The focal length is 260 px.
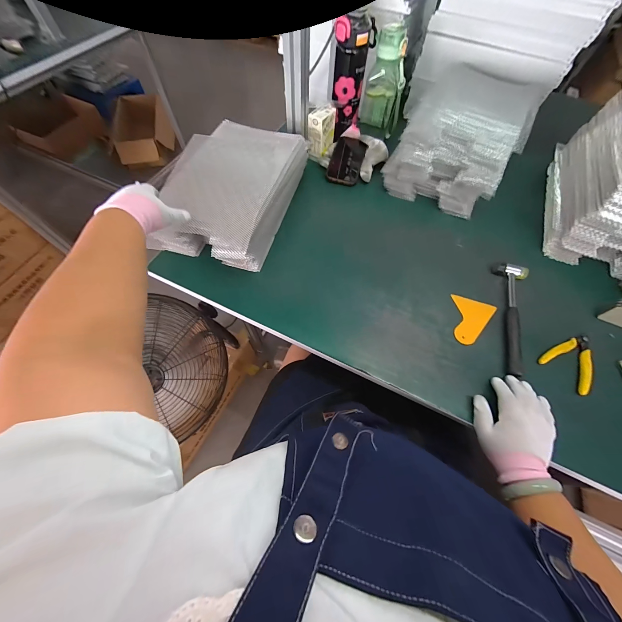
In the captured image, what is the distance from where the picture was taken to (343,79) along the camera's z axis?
61.6cm

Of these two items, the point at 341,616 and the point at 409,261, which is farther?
the point at 409,261

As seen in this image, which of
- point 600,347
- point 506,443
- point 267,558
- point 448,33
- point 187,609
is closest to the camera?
point 187,609

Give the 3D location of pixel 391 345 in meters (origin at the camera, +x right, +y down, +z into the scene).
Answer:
(0.148, 0.064, 0.481)

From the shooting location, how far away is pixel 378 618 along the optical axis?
140mm

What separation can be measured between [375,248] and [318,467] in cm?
48.2

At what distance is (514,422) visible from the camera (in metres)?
0.387

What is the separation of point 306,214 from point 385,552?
614 mm

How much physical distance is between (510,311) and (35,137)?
8.154 feet

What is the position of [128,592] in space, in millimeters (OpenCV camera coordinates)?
(-79, 121, 112)

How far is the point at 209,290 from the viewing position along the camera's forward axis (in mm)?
524

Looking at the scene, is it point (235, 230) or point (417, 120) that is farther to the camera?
point (417, 120)

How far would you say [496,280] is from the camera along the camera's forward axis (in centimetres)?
54.3

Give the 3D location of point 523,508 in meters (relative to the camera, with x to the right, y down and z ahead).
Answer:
(0.282, 0.263, 0.348)

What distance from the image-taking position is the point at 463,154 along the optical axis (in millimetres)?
537

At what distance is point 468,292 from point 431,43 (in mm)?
654

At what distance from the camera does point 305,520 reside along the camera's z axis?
167 mm

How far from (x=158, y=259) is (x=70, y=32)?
65.24 inches

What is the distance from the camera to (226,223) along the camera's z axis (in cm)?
49.0

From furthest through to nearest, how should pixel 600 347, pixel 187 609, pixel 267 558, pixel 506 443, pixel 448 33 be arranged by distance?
pixel 448 33
pixel 600 347
pixel 506 443
pixel 267 558
pixel 187 609

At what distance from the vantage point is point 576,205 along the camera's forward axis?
0.525m

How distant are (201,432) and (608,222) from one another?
4.151 ft

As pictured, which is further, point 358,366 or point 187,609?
point 358,366
